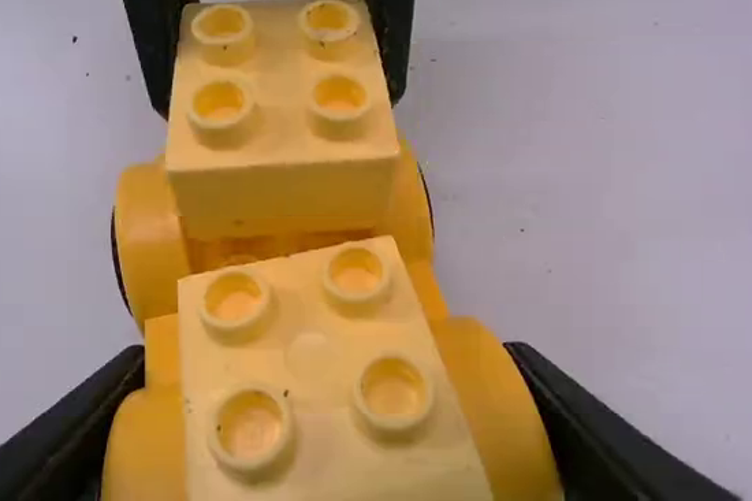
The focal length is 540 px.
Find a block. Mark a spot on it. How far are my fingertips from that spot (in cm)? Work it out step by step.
Where the fingertips would meet: pixel (335, 375), depth ≈ 9.5 cm
Block: pixel (319, 394), depth ≈ 6.5 cm
Forward = object depth − fingertip depth = 6.5 − 9.5 = -3.0 cm
Right of the fingertips ≈ -0.2 cm
Down from the fingertips ≈ -0.9 cm
Distance = √(forward² + right² + down²) = √((-3.0)² + (-0.2)² + (-0.9)²) = 3.1 cm
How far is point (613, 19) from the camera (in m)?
0.197
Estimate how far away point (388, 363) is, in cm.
6.6
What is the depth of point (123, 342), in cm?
11.2
